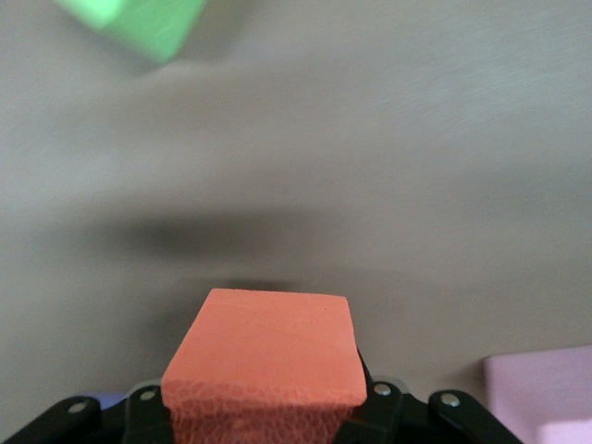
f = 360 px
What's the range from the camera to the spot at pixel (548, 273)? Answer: 21.0 cm.
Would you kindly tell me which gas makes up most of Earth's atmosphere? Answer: Nitrogen
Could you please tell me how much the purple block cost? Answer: I'm sorry, but I can't tell its price from a photo.
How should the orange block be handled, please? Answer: Please grip it evenly on opposite sides, with just enough pressure to keep it from slipping.
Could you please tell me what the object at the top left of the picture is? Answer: A bright green block
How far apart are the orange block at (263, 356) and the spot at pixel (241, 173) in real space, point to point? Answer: 13.2 cm.
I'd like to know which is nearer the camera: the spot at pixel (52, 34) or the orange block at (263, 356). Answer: The orange block at (263, 356).
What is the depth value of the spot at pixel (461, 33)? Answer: 19.4 cm.
